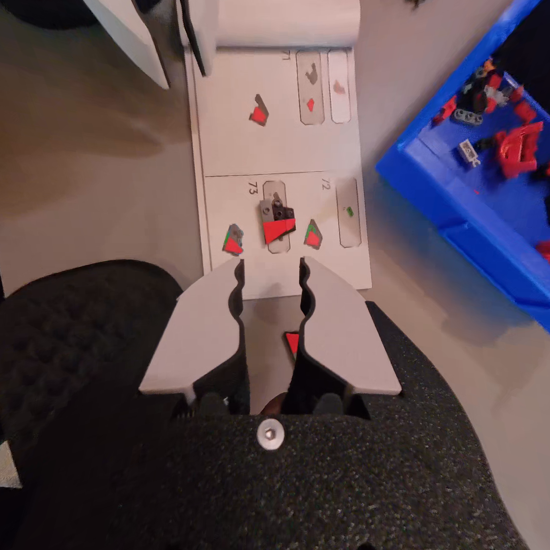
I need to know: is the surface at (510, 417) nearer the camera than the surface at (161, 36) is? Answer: no
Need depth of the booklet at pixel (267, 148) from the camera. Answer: ~0.174 metres
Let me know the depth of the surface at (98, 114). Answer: ~0.164 metres
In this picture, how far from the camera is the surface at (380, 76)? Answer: ~0.182 metres
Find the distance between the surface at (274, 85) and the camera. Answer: ~0.174 metres
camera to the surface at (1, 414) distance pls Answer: ~0.142 metres
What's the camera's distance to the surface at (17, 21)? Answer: ~0.159 metres
